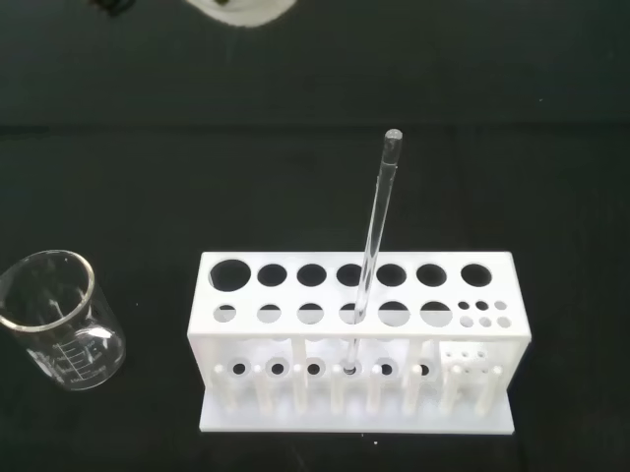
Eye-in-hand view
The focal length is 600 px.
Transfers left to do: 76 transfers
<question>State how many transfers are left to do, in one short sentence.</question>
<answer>There are 76 transfers left to do.</answer>
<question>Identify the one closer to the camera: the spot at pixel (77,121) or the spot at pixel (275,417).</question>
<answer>spot at pixel (275,417)</answer>
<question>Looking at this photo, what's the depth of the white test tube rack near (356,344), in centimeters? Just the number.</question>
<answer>43.7</answer>
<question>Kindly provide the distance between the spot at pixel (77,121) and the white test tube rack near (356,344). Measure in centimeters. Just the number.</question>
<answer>44.2</answer>
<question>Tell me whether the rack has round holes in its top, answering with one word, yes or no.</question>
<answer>Yes</answer>
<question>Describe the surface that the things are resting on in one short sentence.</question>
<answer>They are resting on a plain black surface.</answer>
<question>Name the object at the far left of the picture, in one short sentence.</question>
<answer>It is a clear glass beaker.</answer>
